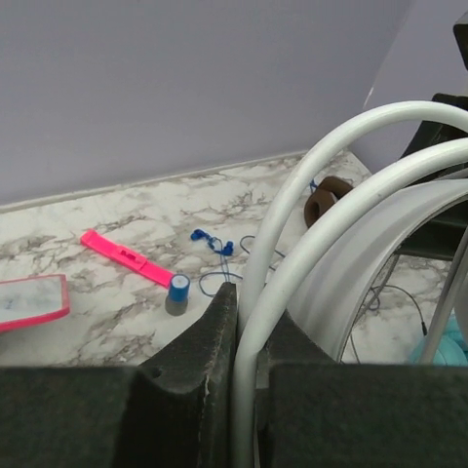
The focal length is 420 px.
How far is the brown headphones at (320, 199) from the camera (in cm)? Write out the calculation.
Actual span ≈ 9.7 cm
Endpoints: (304, 214), (342, 180)
Span in the image = √((342 - 304)² + (214 - 180)²) = 51 px
Depth = focal length · actual span / span in the image = 420 · 9.7 / 51 = 79.9 cm
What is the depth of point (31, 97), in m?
0.568
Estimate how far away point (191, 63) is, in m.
0.657
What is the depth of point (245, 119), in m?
0.808
